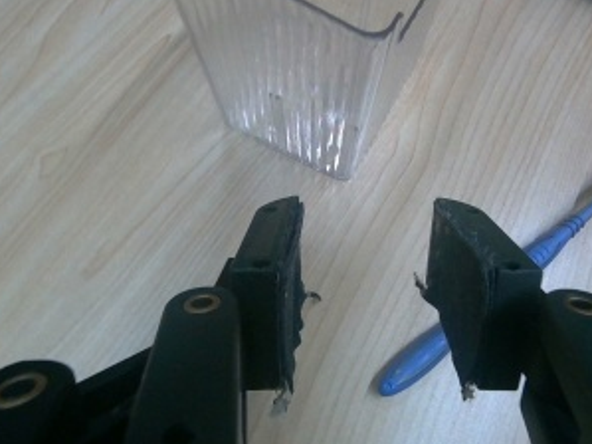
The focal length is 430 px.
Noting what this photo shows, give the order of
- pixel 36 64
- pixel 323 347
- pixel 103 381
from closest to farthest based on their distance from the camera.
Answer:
pixel 103 381 → pixel 323 347 → pixel 36 64

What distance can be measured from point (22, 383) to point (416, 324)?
16.9 cm

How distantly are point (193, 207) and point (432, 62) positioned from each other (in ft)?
0.541

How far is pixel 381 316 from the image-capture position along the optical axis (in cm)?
20.0

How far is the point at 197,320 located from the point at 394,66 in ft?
0.464

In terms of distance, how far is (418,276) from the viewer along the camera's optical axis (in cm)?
20.6

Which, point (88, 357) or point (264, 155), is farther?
point (264, 155)

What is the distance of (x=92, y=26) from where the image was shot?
27.1 cm

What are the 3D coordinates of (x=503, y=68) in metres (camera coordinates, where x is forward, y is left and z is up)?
(0.252, -0.127, 0.094)

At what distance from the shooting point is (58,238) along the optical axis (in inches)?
8.66

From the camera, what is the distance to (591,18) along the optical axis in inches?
10.51

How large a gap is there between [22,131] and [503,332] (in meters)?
0.261

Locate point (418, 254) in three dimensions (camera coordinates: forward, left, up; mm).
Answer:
(210, -61, -16)

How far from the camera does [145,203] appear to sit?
8.88 inches

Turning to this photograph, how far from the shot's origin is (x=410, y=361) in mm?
185

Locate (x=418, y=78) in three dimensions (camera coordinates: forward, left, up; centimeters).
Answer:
(25.1, -7.3, 8.5)

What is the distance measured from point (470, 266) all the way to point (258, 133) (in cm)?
16.6

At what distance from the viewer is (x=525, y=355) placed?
7.5cm

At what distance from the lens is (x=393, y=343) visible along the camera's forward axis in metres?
0.195

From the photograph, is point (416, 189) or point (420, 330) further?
point (416, 189)

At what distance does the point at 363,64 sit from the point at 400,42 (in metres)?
0.027

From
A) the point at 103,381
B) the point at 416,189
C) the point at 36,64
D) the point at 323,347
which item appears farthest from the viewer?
the point at 36,64

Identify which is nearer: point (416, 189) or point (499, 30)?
point (416, 189)
